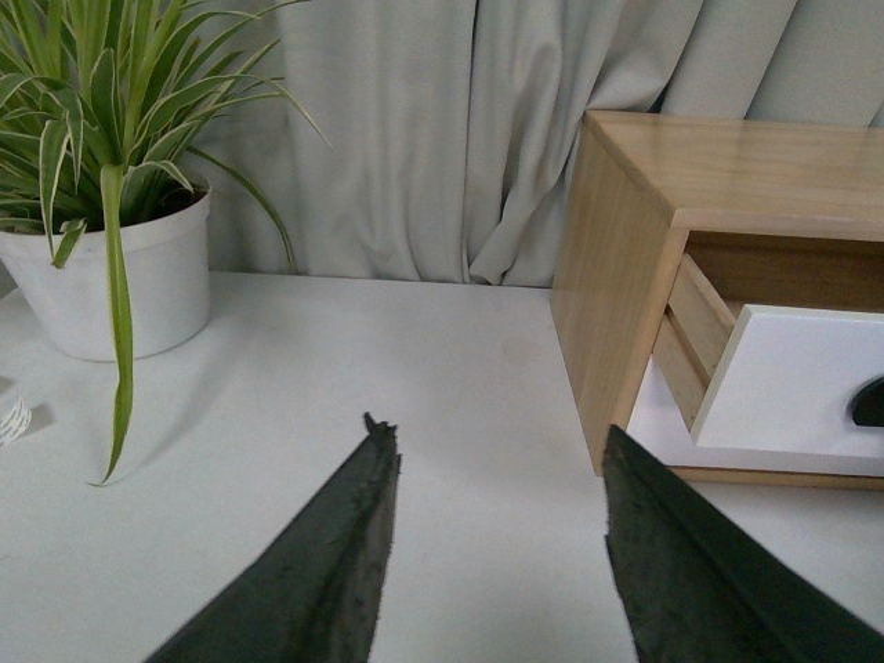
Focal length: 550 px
**gripper has to go right for the drawer seen at [801, 380]? (Y/N)**
Y

**how much further forward from fingertips to the drawer seen at [801, 380]
Answer in millimeters. A rough figure will do. Digits only.**
124

